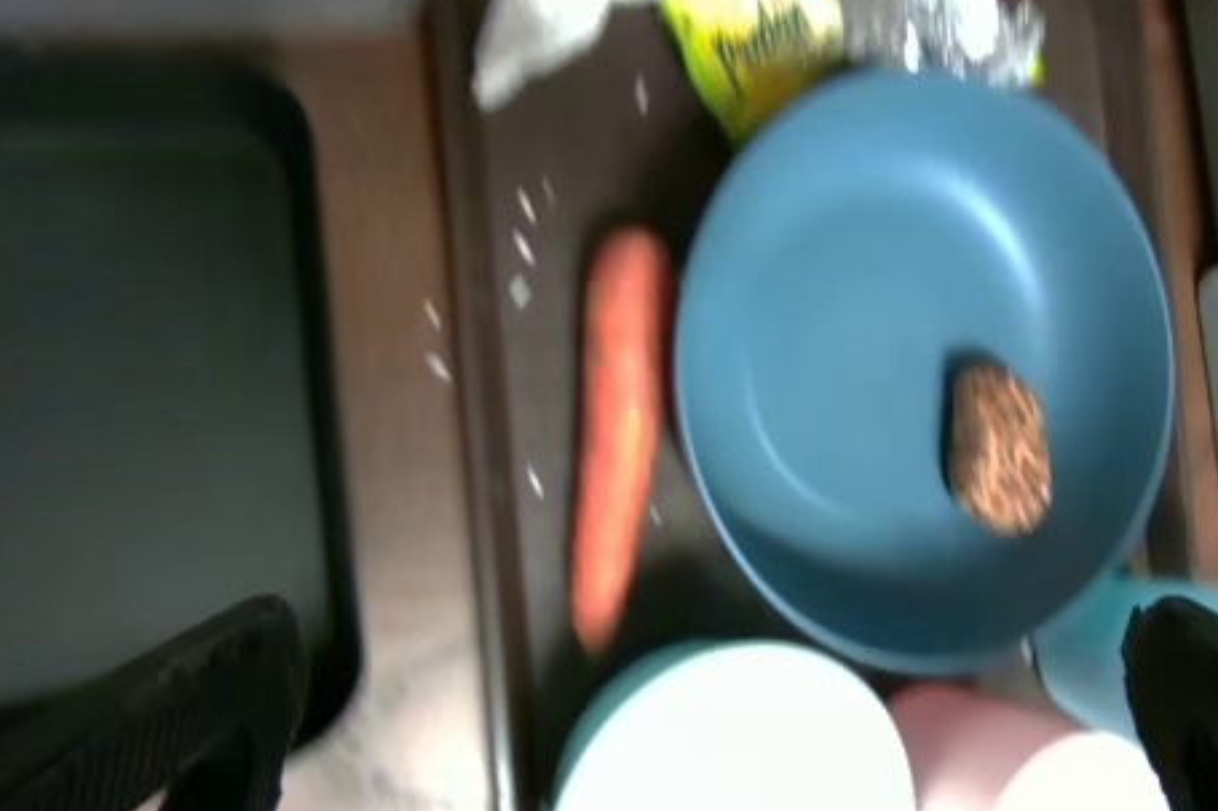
**At a 4 cm opening, is the carrot narrow enough for the gripper fingers? Reply YES or NO.**
YES.

**Which side of the image would the carrot move toward on its way to the dark blue dish near (924, 239), the left or the right?**
right

**In terms of the image's left and right, which way does the dark blue dish near (924, 239) go to reach the black tray near (611, 161)?**
left

**Which vertical direction in the frame gets the carrot over to the black tray near (611, 161)?**
up

